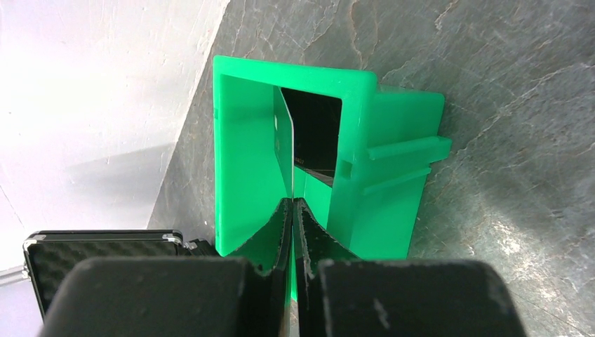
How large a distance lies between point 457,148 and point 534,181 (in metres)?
0.036

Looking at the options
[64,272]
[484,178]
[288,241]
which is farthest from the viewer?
[64,272]

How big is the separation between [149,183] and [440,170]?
59.6 centimetres

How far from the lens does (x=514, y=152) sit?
137 millimetres

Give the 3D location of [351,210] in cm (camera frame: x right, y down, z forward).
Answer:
(2.2, 1.6, 11.8)

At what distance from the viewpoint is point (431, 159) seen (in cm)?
14.9

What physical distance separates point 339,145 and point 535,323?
129 mm

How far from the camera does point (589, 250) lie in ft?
0.403

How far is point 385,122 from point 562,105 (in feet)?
0.237

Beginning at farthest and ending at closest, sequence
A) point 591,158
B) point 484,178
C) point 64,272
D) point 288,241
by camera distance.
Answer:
point 64,272 > point 484,178 > point 591,158 > point 288,241

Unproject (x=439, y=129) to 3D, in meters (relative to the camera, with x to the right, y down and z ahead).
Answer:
(0.077, -0.022, 0.162)

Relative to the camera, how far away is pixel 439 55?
156 mm

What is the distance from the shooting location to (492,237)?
150 mm

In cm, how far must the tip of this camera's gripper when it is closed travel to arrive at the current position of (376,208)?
4.0

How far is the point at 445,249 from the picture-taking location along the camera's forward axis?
0.171 metres

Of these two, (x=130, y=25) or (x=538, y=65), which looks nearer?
(x=538, y=65)

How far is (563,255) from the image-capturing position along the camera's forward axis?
0.129 meters

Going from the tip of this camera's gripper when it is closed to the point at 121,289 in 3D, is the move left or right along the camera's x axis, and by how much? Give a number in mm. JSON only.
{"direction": "left", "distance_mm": 17}

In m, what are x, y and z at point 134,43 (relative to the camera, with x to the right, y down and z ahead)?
(-0.169, -0.132, 0.315)

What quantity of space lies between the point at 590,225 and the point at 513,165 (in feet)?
0.116

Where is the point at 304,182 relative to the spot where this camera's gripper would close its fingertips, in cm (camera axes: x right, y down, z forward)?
(0.8, -0.7, 9.9)

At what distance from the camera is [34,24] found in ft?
0.844

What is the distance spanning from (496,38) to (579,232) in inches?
3.53

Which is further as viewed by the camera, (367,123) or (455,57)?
(455,57)

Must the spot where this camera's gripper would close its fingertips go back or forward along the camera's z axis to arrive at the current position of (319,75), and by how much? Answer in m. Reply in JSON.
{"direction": "back", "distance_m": 0.033}

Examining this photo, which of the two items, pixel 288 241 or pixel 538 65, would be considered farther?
pixel 538 65

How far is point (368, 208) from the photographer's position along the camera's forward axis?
128 mm
